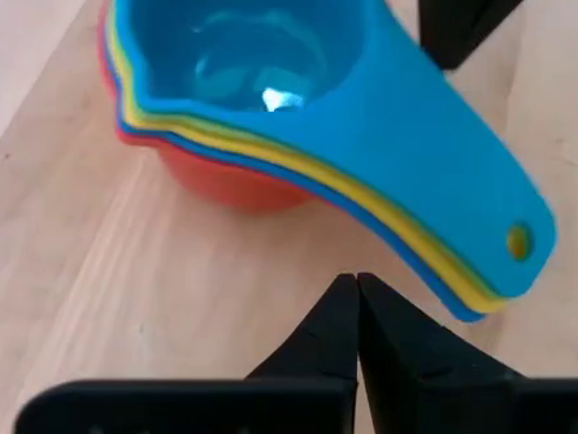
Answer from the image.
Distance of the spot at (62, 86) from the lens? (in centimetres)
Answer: 17.1 cm
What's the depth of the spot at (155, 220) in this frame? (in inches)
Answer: 6.2 in
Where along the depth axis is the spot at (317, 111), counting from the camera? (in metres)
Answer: 0.098 m
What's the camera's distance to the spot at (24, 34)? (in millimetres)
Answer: 177 mm
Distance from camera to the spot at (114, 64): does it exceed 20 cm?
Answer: No
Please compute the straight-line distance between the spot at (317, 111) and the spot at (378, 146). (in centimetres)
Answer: 1.6 cm
